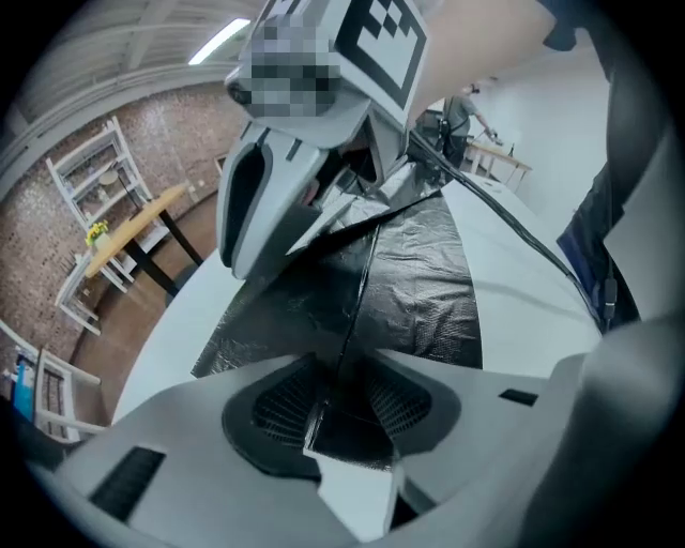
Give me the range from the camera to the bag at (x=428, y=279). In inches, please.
about 5.9 in

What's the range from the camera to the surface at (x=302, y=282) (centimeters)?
about 15.5 cm

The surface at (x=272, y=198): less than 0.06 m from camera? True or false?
false

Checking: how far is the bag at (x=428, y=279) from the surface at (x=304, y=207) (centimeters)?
about 13.4 cm

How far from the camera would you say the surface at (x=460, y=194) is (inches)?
about 11.0 in

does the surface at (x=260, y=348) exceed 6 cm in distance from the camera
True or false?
true

